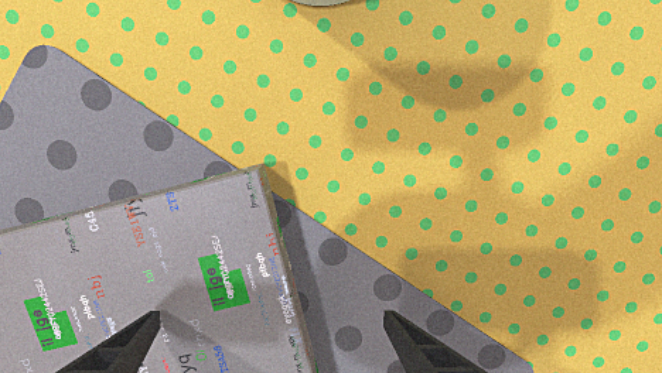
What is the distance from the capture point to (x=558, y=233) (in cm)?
18.8

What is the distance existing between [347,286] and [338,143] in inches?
2.51

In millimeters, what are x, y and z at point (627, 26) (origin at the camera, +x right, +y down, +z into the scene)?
(119, -65, 178)

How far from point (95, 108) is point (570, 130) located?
0.201 meters

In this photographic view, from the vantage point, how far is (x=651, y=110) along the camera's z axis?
18.4cm

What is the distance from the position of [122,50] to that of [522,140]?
6.81 inches

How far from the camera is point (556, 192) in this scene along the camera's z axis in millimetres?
185

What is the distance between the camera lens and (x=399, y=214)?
0.180 m

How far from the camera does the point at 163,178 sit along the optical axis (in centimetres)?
16.4

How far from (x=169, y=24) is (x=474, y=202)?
0.493 ft

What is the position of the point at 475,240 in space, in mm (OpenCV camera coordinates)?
(64, 25, 185)

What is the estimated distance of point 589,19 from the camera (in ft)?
0.579

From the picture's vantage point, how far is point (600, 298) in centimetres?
19.5

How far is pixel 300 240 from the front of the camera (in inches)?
6.85

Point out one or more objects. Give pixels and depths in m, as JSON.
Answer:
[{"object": "box", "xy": [86, 288], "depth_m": 0.139}]
